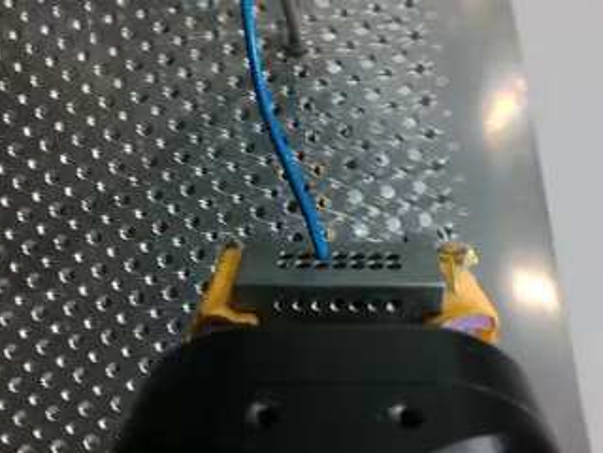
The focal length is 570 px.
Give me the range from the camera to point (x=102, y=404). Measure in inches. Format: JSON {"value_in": 13.9}
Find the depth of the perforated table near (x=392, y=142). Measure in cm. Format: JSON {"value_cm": 35.0}
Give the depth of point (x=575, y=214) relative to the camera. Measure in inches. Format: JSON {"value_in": 13.8}
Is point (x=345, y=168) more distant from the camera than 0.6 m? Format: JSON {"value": false}
